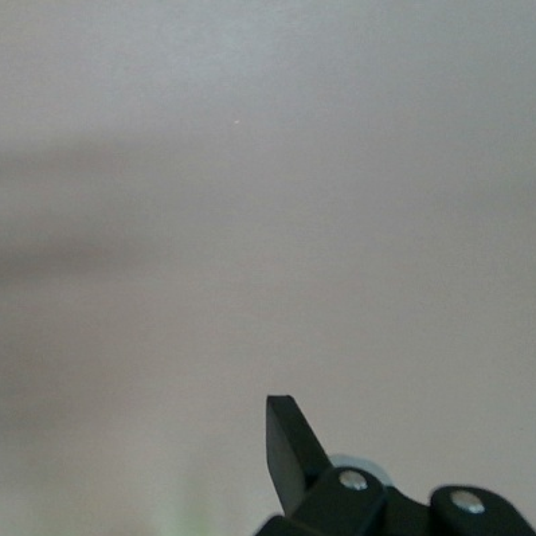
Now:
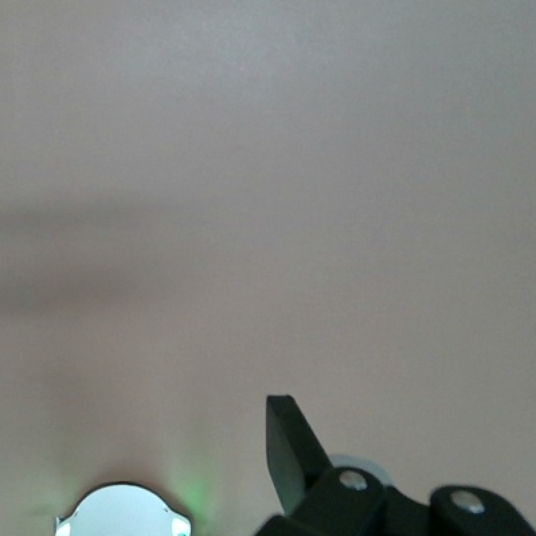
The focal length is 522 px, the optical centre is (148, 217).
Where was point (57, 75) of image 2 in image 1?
[17, 137]
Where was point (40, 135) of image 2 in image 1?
[1, 204]
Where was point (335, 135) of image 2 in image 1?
[339, 195]
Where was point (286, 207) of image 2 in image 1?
[286, 276]
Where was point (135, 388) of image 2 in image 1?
[121, 474]
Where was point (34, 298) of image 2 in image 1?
[3, 384]
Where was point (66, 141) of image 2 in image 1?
[32, 211]
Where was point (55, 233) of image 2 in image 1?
[24, 312]
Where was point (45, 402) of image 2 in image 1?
[21, 492]
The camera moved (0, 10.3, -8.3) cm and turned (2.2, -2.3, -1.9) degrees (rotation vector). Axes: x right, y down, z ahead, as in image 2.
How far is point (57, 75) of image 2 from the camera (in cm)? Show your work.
In image 1: (17, 137)
Lens distortion: small
Without the rotation = (17, 137) rotated by (-2.2, 2.3, 1.9) degrees = (42, 154)
Shift in y = 154 - 75 = 79 px
Pixels from centre = 154 - 217 = -63 px
Depth = (focal length * move down - pixels from centre * move ahead) / shift = (522 * 10.3 - (-63) * (-8.3)) / 79 = (5376.6 - 522.9) / 79 = 4853.7 / 79 = 61.4 cm
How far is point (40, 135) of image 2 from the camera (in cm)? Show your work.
In image 1: (1, 204)
Lens distortion: small
Without the rotation = (1, 204) rotated by (-2.2, 2.3, 1.9) degrees = (24, 220)
Shift in y = 220 - 135 = 85 px
Pixels from centre = 220 - 217 = 3 px
Depth = (focal length * move down - pixels from centre * move ahead) / shift = (522 * 10.3 - 3 * (-8.3)) / 85 = (5376.6 - (-24.9)) / 85 = 5401.5 / 85 = 63.5 cm
